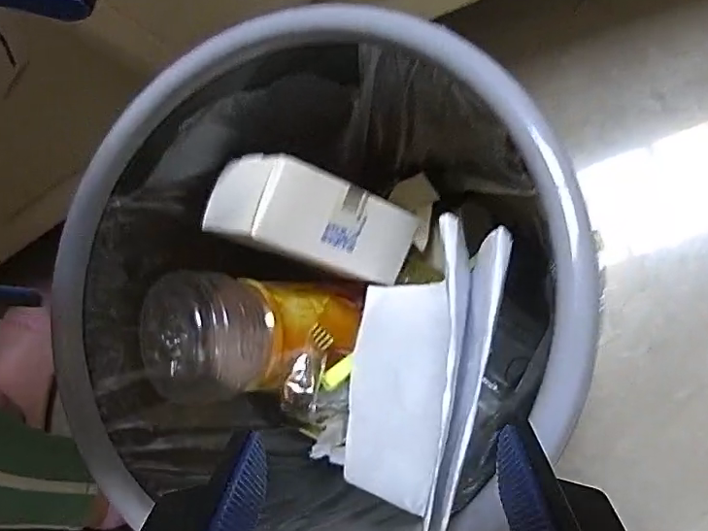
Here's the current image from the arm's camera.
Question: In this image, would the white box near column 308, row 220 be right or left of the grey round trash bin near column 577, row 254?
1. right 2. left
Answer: 2

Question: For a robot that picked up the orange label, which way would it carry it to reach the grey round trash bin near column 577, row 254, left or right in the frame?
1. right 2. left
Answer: 1

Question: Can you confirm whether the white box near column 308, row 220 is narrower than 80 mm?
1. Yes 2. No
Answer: 1

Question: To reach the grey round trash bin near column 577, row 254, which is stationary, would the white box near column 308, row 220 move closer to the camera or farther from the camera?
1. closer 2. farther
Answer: 1

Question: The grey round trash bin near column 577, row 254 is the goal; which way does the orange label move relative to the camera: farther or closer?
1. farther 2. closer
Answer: 2

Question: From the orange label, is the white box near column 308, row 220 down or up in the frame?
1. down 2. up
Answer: 2

